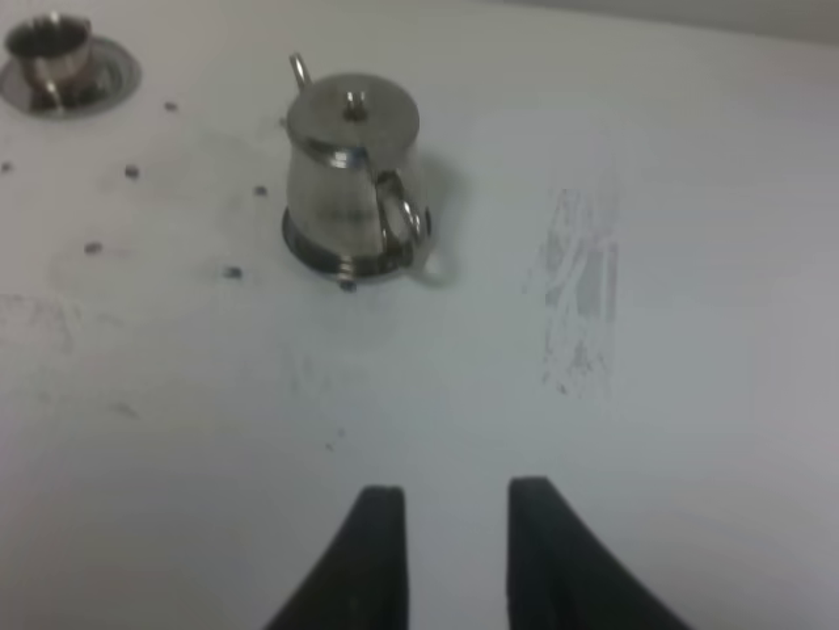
the handle seen at x=391, y=190 depth from viewpoint: 0.434 metres.
the stainless steel teapot seen at x=357, y=222 grasp width: 0.070 metres.
approx. length of the stainless steel teapot seen at x=357, y=222: 0.115 metres.
the stainless steel teapot seen at x=357, y=222 distance to camera: 0.449 metres.
